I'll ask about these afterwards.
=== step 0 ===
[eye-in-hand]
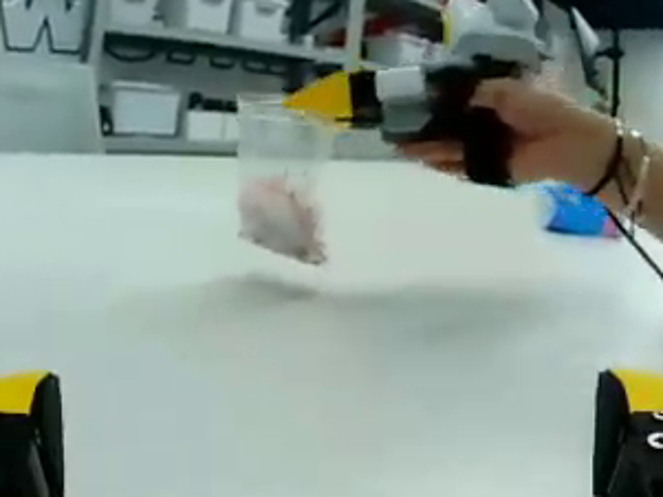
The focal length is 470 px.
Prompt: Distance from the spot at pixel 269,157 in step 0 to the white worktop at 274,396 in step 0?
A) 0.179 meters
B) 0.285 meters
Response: A

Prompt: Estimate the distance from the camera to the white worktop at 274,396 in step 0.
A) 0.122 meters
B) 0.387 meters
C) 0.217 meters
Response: C

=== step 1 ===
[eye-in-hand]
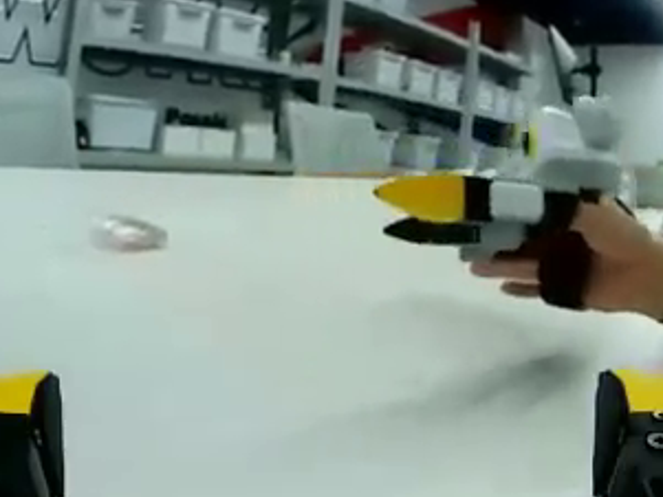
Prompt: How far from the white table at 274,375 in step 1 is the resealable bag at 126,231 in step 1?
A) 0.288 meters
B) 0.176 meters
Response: A

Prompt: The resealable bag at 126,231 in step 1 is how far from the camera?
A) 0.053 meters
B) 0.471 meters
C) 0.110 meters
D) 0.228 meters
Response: B

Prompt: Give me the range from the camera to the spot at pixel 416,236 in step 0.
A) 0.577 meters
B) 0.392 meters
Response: A

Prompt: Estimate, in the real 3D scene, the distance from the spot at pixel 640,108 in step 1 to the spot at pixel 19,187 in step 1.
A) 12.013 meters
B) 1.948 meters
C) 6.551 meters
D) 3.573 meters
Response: C

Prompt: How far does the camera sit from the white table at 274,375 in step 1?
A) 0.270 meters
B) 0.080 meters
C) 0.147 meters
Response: A

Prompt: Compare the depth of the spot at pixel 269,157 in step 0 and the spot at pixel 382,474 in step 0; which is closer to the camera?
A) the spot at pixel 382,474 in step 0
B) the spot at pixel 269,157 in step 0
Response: A

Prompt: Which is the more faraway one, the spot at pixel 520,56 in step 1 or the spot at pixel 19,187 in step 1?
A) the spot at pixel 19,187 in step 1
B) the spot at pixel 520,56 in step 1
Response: B

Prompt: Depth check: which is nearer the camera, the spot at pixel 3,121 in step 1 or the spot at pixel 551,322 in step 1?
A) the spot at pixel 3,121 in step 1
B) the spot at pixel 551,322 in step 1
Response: B

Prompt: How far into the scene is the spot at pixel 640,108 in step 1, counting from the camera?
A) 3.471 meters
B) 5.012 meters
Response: B

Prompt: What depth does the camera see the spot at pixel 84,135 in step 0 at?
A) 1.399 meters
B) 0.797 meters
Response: A

